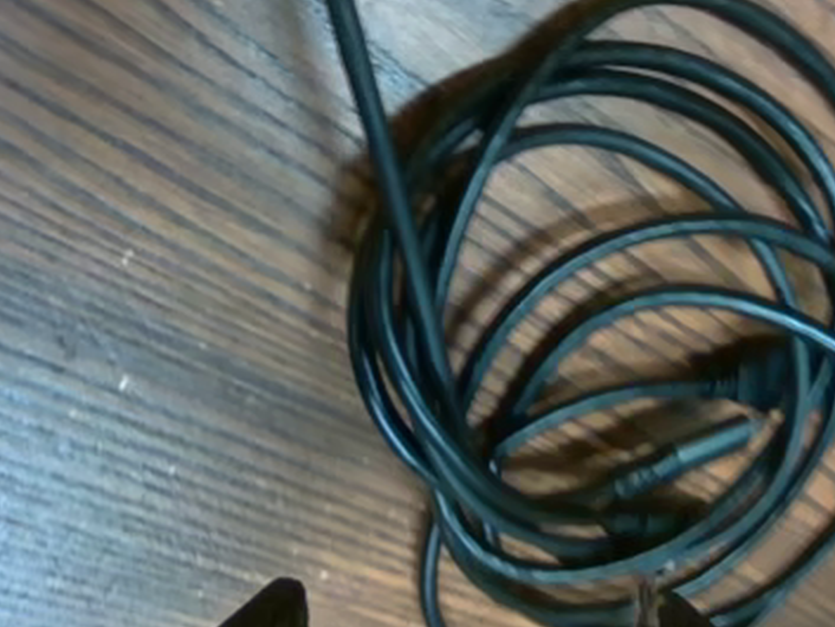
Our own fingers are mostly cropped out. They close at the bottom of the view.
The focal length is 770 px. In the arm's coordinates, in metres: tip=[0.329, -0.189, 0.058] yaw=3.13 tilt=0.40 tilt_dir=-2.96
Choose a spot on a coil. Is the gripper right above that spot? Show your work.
Coil: pixel (384, 365)
Where the gripper would land: (355, 411)
Gap right in the image ≈ 0.006 m
Gap up in the image ≈ 0.009 m
Image right, in the arm's axes = (cos(yaw), sin(yaw)) = (cos(3.13), sin(3.13)) = (-1.000, 0.012)
Image up, in the arm's axes = (-sin(yaw), cos(yaw)) = (-0.012, -1.000)
Move = gap right × image right + gap up × image up = 0.006 × (-1.000, 0.012) + 0.009 × (-0.012, -1.000) = (-0.006, -0.009) m
Target = tip + move = (0.329, -0.189) + (-0.006, -0.009) = (0.323, -0.198) m
Length of the move = √((-0.006)² + (-0.009)²) = 0.011 m
Lined up (within 0.02 m)? 0.011 < 0.02, so yes
